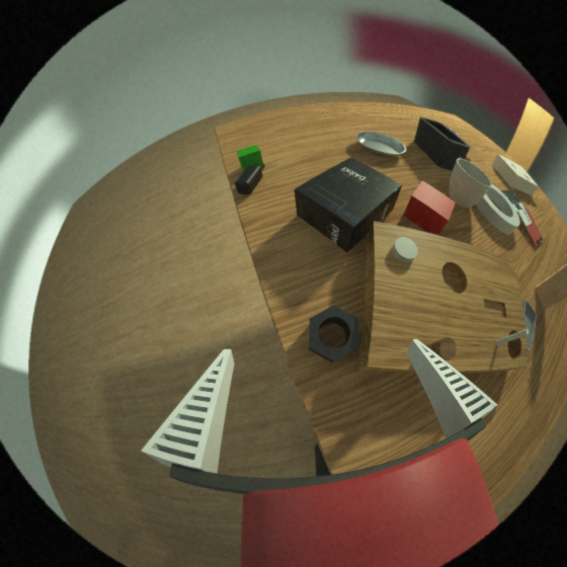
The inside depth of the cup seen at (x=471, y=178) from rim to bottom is 5.7 cm.
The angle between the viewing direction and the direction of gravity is 26 degrees.
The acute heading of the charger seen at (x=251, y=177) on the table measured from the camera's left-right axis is 71 degrees.
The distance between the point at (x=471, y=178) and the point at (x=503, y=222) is 10.8 cm.
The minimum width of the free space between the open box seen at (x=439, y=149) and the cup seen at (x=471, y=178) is 6.1 cm.
